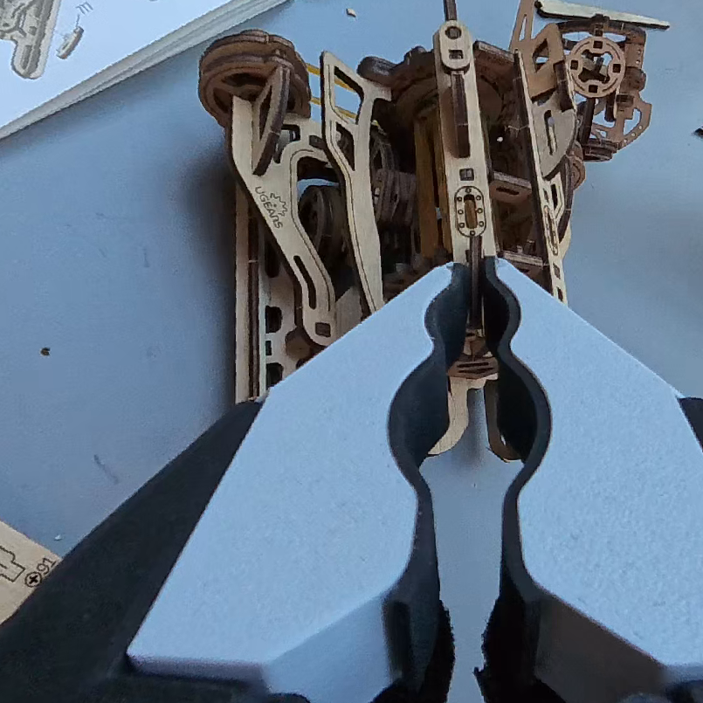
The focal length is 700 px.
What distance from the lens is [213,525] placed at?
0.083 metres

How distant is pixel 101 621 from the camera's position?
75mm

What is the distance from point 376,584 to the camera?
73 millimetres

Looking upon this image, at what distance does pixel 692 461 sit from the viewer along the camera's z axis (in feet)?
0.261

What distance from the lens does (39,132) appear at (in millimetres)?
207

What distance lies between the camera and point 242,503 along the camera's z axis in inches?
3.34

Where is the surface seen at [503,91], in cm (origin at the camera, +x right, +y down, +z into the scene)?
(4.3, -7.3, 18.9)

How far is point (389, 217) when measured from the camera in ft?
0.593

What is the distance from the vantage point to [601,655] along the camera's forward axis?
0.064 metres

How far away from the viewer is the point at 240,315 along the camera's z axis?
200mm
